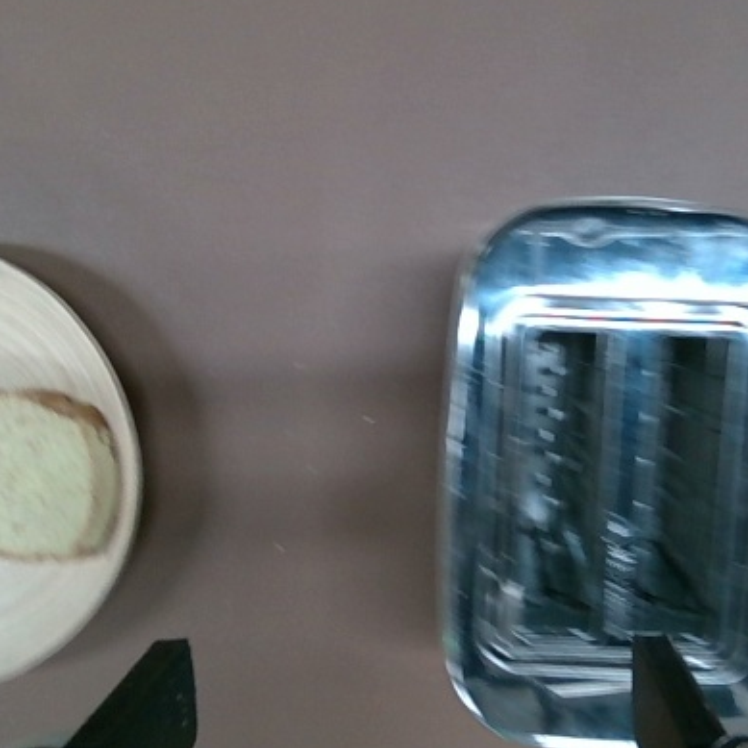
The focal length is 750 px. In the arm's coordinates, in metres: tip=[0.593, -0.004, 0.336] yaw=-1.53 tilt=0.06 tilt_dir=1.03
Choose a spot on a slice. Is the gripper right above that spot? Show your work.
Slice: at (16, 466)
Going straight down, the gripper lands at: (452, 482)
Error right in the image: about -0.299 m
Error up in the image: about -0.022 m (measured parallel to the ground, though from here the point appears above the landing spot)
Image right, in the arm's axes = (cos(yaw), sin(yaw)) = (cos(-1.53), sin(-1.53)) = (0.041, -0.999)
Image up, in the arm's axes = (-sin(yaw), cos(yaw)) = (0.999, 0.041)
Move = error right * image right + error up * image up = -0.299 * (0.041, -0.999) + (-0.022) * (0.999, 0.041) = (-0.034, 0.298) m
New position = tip + move = (0.593, -0.004) + (-0.034, 0.298) = (0.559, 0.294) m
Distance to move = sqrt((-0.034)^2 + 0.298^2) = 0.300 m
Lined up (within 0.02 m)? 0.300 >= 0.02, so no
